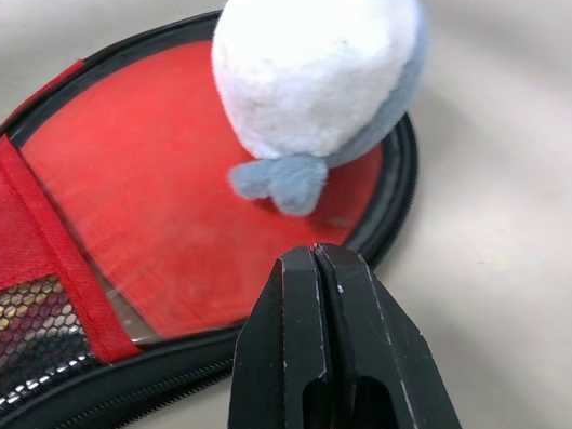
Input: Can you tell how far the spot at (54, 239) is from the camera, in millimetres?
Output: 162 millimetres.
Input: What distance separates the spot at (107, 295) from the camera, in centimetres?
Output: 15.3 centimetres.
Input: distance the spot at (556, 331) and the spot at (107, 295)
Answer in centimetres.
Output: 16.1 centimetres.
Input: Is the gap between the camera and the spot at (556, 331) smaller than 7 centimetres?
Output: Nope.
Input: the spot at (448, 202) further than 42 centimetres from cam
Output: Nope.
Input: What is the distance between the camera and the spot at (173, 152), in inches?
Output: 7.3 inches.
